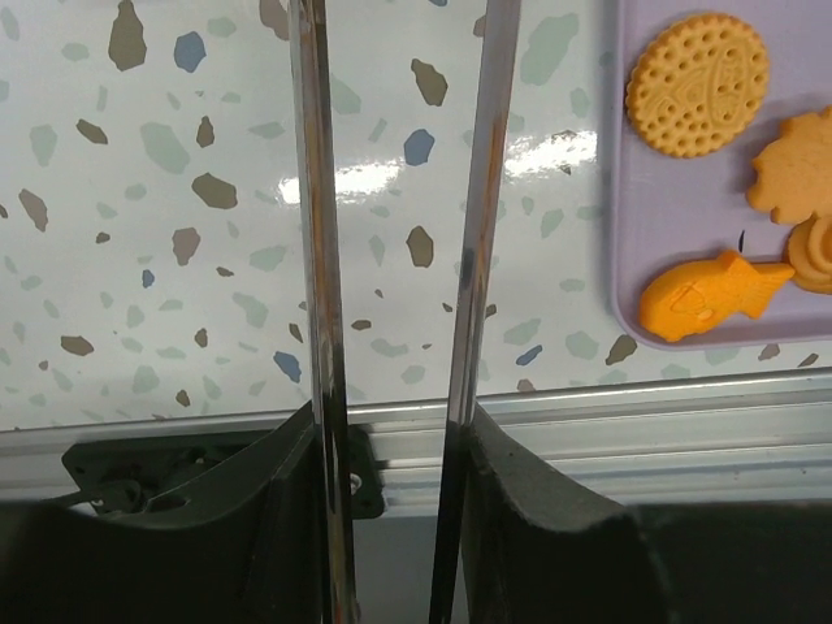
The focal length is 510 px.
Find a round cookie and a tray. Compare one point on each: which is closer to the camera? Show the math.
Round cookie: pixel (697, 85), depth ≈ 18.1 cm
Tray: pixel (680, 211), depth ≈ 21.5 cm
Compare the depths: 18.1 < 21.5
Closer: round cookie
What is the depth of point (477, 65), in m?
0.197
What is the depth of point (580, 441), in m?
0.285
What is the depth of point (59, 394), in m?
0.305
